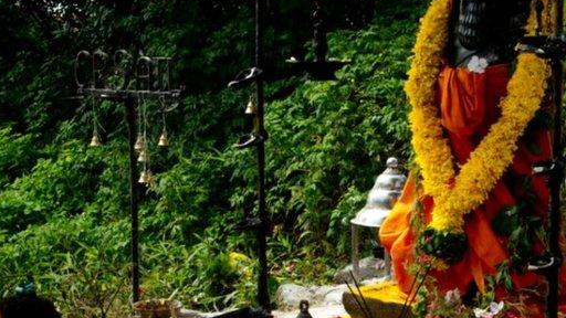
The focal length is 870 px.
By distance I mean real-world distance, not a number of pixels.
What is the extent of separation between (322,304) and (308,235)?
1778 millimetres

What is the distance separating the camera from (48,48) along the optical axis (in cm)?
1441

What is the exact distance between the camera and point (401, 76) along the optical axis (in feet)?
29.9

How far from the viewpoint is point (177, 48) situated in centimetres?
1137

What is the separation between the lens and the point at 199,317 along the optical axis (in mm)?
6005

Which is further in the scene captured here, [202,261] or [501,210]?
[202,261]

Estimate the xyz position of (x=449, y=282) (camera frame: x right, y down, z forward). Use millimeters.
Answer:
(980, 726, 5086)

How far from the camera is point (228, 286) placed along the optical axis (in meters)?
7.96

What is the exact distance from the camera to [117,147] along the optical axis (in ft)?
36.2

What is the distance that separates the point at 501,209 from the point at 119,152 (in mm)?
6884

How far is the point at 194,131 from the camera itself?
10659 mm

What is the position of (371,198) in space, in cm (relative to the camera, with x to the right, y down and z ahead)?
(59, 26, 573)

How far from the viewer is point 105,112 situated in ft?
40.1

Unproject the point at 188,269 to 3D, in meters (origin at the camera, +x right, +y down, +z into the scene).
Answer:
(-0.90, 1.05, 8.25)

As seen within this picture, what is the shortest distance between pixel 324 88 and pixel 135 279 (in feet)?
11.8

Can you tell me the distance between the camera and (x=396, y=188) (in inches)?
223

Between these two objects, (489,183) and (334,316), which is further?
(334,316)

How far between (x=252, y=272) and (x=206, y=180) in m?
2.18

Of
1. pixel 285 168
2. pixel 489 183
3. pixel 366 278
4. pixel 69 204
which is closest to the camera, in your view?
pixel 489 183

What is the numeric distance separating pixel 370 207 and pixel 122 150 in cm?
588

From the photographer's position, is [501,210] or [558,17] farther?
[501,210]

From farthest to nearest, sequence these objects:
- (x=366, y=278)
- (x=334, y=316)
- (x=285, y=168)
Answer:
(x=285, y=168)
(x=366, y=278)
(x=334, y=316)

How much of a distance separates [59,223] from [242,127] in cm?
248
